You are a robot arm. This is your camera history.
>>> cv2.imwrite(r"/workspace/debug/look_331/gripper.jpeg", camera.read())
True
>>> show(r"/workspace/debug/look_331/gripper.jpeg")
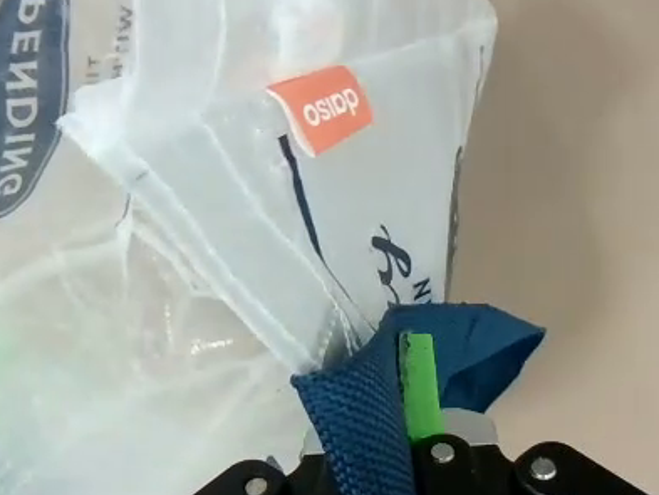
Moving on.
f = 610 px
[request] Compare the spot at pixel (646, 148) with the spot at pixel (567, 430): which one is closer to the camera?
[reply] The spot at pixel (646, 148) is closest.
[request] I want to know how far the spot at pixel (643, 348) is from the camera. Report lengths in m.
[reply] That's 0.371 m.
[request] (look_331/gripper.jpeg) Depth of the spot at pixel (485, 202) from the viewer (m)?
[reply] About 0.361 m from the camera.
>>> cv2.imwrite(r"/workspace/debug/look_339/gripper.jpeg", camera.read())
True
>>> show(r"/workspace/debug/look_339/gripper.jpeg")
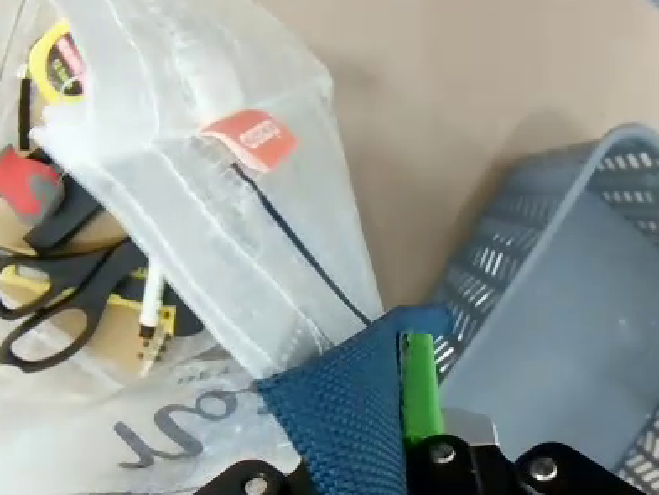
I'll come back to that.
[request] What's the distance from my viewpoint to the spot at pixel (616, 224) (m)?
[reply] Approximately 0.393 m.
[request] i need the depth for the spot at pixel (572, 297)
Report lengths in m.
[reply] The spot at pixel (572, 297) sits about 0.397 m away.
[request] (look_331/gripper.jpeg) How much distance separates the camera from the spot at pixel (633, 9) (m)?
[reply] Somewhere near 0.303 m.
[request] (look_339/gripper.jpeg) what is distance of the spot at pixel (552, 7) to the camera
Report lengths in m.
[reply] That's 0.373 m.
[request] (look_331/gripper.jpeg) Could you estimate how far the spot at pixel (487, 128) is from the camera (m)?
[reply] I'd say 0.346 m.
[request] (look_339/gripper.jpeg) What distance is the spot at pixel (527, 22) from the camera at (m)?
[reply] Estimated at 0.373 m.
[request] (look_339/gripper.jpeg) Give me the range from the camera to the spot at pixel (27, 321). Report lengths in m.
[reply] 0.330 m.
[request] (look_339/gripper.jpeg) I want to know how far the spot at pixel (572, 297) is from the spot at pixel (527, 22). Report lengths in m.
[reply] It comes to 0.190 m.
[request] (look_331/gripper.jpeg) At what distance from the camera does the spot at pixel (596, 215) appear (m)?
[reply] The depth is 0.349 m.
